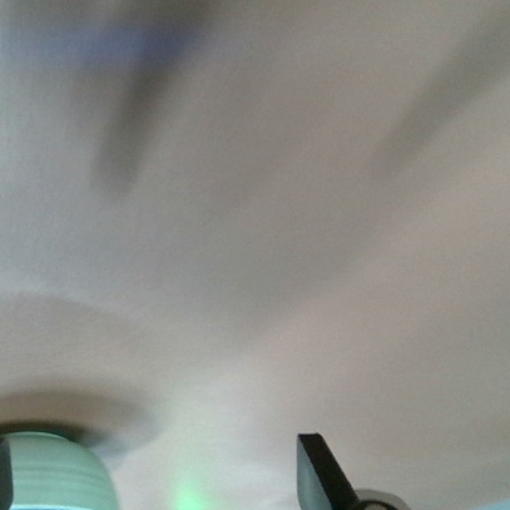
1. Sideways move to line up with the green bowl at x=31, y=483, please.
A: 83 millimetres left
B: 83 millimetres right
A
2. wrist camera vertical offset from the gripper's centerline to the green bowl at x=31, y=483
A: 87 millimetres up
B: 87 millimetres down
B
